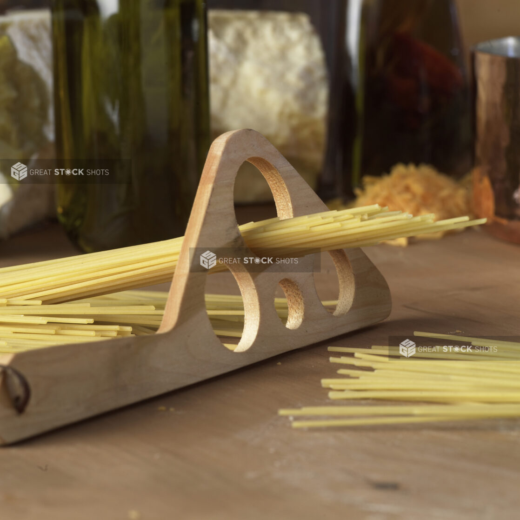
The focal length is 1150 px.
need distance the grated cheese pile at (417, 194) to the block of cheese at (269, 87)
Roughly 12 centimetres in a straight line.
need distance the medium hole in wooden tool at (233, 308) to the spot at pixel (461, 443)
Roughly 15 centimetres in a straight line.
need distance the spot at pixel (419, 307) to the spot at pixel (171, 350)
Roughly 16 centimetres in a straight line.
